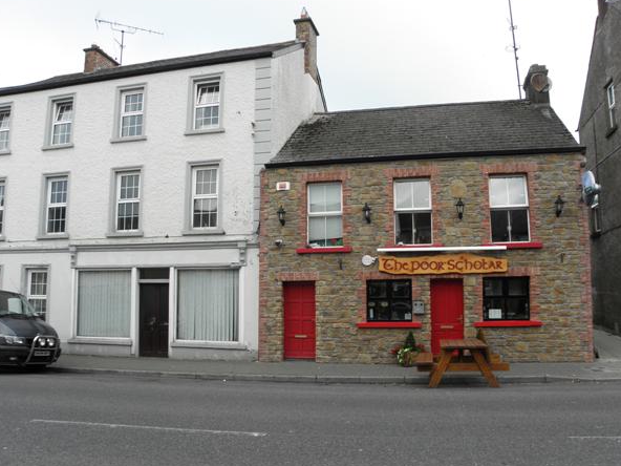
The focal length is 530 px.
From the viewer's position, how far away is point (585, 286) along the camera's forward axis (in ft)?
44.3

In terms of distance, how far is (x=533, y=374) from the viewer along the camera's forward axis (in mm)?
11573

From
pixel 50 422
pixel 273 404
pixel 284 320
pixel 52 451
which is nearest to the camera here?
pixel 52 451

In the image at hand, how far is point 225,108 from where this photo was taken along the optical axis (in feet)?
53.3

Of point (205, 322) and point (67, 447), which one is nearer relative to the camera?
point (67, 447)

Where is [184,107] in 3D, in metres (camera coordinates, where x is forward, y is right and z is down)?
(16.63, -3.97, -3.94)

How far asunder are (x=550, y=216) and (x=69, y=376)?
12.8 m

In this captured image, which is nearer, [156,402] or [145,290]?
[156,402]

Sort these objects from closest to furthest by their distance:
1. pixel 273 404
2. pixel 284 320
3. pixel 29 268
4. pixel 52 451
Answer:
pixel 52 451
pixel 273 404
pixel 284 320
pixel 29 268

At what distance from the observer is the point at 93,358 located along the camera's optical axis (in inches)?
617

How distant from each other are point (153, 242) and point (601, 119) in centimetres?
1624

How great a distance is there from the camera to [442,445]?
606 centimetres

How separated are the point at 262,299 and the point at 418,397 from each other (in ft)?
21.0

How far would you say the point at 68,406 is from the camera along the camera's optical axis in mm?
8476

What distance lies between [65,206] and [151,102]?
4.49m

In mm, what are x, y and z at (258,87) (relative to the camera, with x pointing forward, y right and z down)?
(16022, -1571, -4398)

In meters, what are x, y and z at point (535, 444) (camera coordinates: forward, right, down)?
(6.04, 2.58, 2.42)

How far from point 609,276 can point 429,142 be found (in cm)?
894

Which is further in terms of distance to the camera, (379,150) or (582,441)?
(379,150)

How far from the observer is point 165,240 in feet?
52.7

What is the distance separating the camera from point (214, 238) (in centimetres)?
1565

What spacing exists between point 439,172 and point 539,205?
2743mm

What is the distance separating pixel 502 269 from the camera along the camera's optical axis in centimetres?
1372
